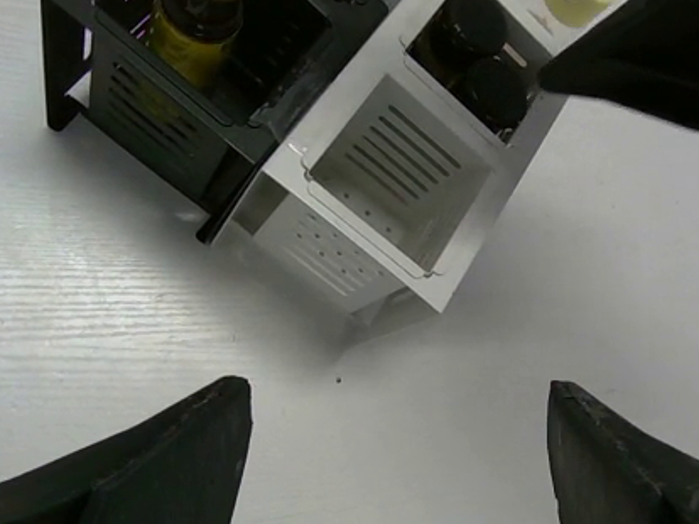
[request] How long is a straight line from the fingertips to the dark bottle seen at column 198, row 16?
[reply] About 22cm.
